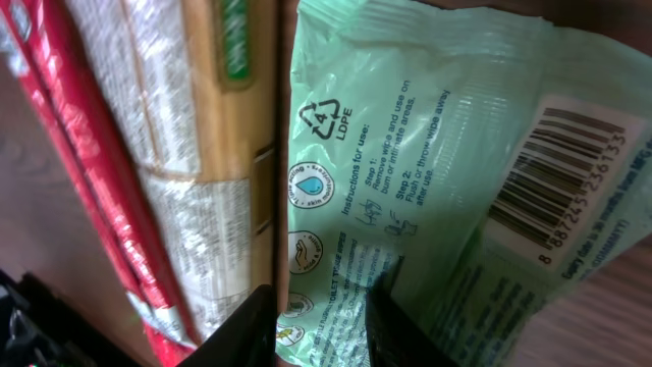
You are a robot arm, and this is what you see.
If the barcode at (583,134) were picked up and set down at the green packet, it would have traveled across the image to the left.
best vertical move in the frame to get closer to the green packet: up
